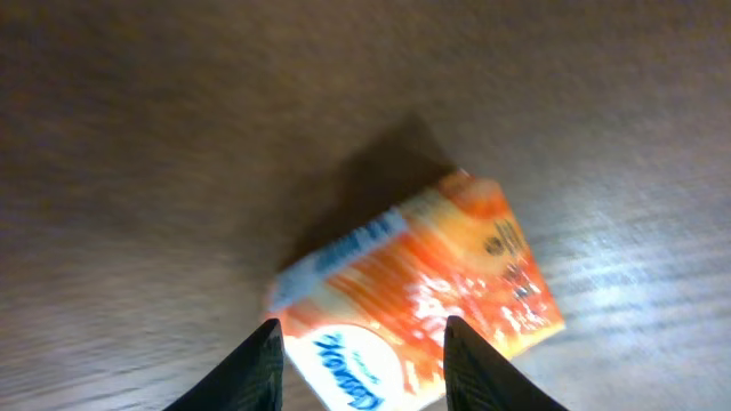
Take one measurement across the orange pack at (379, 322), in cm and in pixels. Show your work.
True span ≈ 7.3 cm
Edge pixels: (298, 369), (524, 241)
Apparent span = sqrt((524 - 298)^2 + (369 - 241)^2) = 260 px
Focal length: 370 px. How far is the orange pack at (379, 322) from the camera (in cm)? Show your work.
Distance = focal length * true span / apparent span = 370 * 7.3 / 260 = 10.4 cm
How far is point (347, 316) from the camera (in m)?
0.10
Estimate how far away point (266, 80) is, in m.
0.11
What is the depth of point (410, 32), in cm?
11.3
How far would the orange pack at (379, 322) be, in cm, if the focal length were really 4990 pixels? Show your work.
Distance = focal length * true span / apparent span = 4990 * 7.3 / 260 = 140.1 cm
